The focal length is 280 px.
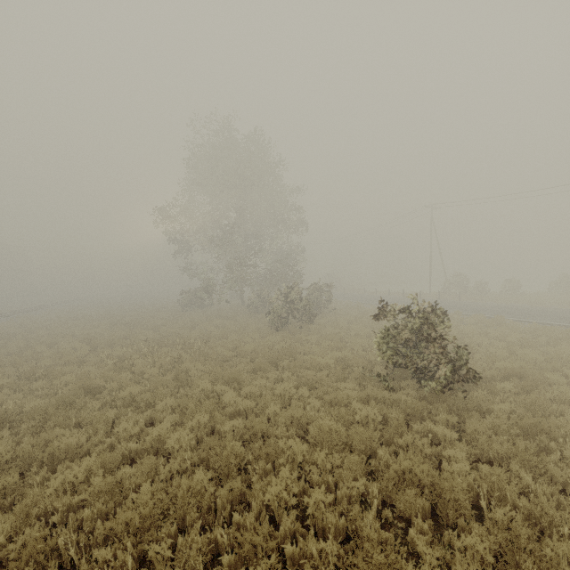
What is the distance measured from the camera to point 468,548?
379 centimetres

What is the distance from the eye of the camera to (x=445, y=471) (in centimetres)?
493

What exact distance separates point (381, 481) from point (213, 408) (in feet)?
15.6

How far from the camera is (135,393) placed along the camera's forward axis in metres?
9.02

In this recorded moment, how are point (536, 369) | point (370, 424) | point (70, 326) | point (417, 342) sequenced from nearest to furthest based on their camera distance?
point (370, 424) → point (417, 342) → point (536, 369) → point (70, 326)

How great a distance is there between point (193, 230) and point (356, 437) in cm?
2722

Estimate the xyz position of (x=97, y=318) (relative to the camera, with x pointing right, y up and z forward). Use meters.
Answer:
(-19.03, -3.39, 28.92)

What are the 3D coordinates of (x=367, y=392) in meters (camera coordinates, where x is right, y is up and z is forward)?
(2.35, -3.06, 8.13)

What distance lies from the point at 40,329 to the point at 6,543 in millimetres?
22912

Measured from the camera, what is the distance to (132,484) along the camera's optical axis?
535cm

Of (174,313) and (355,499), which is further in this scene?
(174,313)

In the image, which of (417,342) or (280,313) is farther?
(280,313)

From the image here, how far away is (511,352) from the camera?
11617 millimetres

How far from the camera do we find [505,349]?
1165 centimetres

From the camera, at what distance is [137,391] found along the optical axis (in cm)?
925

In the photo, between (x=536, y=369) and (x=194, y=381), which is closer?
(x=194, y=381)

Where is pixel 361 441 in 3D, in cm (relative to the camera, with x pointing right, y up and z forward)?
(157, -322, 588)

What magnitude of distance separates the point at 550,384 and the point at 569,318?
1283cm

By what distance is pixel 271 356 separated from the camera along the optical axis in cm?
1238

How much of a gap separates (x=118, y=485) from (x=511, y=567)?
6.16m

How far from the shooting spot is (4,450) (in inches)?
245

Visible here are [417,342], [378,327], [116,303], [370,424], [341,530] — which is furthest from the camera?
[116,303]
